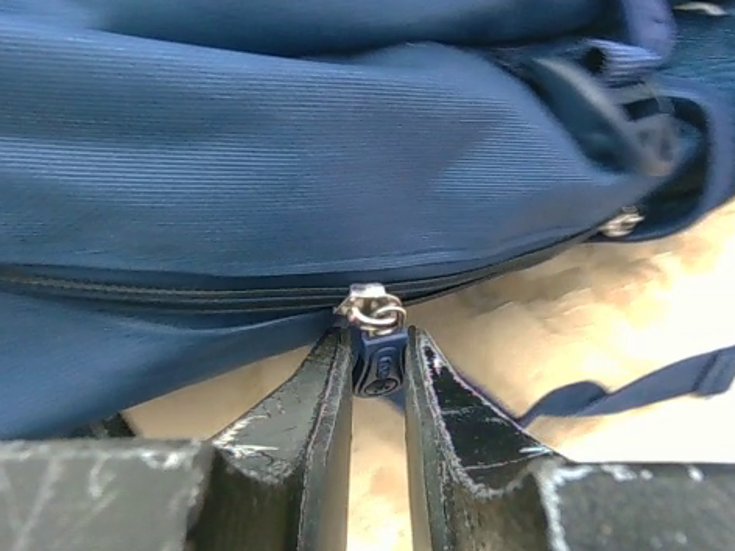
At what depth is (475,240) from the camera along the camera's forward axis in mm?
148

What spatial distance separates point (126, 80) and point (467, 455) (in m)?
0.085

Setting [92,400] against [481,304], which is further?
[481,304]

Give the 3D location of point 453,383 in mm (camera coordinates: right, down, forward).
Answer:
(15, 19, 107)

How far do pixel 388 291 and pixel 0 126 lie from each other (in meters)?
0.083

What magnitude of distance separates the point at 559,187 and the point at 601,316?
10.9 centimetres

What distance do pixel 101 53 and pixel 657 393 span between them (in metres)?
0.204

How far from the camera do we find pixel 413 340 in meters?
0.133

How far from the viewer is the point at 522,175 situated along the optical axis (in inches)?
5.62

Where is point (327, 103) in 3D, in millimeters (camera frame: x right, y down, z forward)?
(-8, -34, 121)

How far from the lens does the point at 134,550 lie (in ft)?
0.103

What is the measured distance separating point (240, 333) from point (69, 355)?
36 mm

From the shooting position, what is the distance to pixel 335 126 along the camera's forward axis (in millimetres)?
123

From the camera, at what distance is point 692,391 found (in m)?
0.218

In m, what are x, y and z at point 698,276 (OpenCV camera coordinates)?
(0.131, 0.000, 0.237)

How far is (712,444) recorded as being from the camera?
0.209 meters

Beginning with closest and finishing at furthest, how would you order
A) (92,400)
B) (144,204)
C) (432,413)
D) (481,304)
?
1. (432,413)
2. (144,204)
3. (92,400)
4. (481,304)

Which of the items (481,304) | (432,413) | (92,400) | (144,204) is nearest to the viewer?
(432,413)

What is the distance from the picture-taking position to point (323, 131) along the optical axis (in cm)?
12.2

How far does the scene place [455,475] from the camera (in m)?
0.066

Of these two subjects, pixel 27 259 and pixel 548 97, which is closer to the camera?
pixel 27 259

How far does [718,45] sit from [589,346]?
115 mm

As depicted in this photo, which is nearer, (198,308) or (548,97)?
(198,308)
